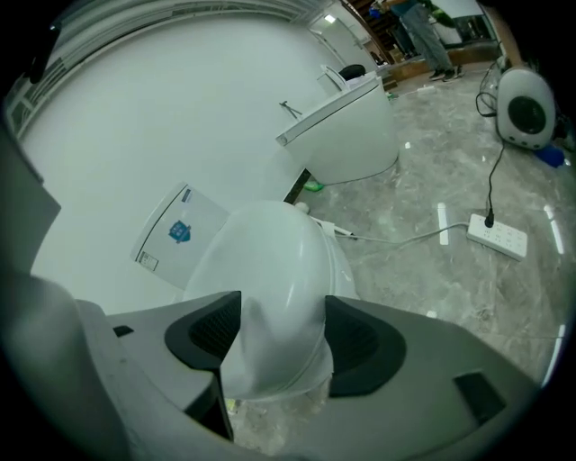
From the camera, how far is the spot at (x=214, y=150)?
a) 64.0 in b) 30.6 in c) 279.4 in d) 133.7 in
b
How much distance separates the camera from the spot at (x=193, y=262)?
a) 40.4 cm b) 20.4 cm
a
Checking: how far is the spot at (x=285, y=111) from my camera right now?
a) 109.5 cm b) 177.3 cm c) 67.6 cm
a
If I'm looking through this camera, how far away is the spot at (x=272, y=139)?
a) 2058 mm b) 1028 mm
b
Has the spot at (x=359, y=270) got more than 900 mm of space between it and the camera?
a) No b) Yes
a
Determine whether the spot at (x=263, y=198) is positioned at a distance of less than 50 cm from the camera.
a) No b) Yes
a
